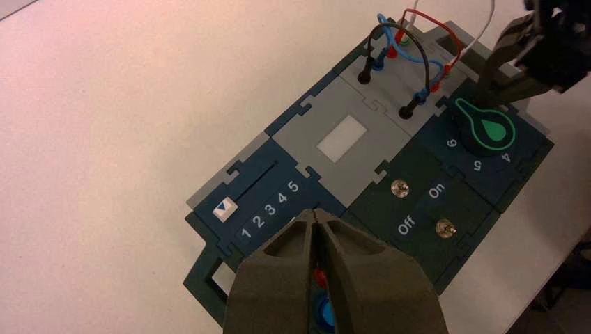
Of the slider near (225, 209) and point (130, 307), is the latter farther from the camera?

Yes

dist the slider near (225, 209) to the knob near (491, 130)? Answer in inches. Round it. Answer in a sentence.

The 3D distance between the slider near (225, 209) and the knob near (491, 130) comes to 10 in.

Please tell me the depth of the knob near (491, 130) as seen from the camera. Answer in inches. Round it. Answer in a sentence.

The knob near (491, 130) appears at a camera distance of 11 in.

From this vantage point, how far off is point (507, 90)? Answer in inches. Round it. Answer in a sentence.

From the lens, point (507, 90) is about 10 in away.

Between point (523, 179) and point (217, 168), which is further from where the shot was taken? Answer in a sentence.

Between point (217, 168) and point (523, 179), the object deeper in the scene is point (217, 168).

